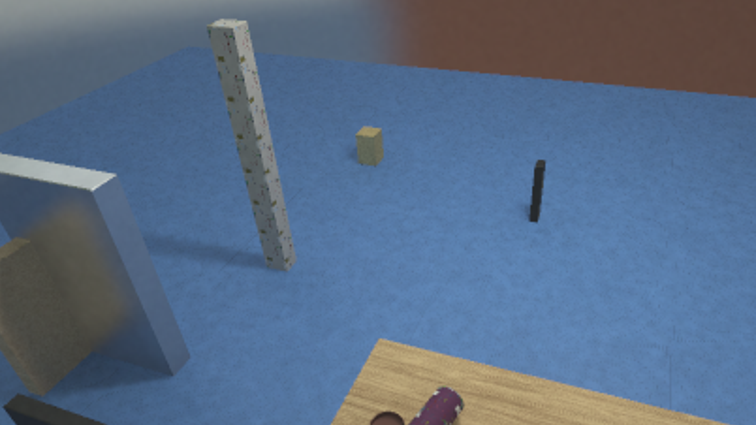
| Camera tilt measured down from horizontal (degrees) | 33 |
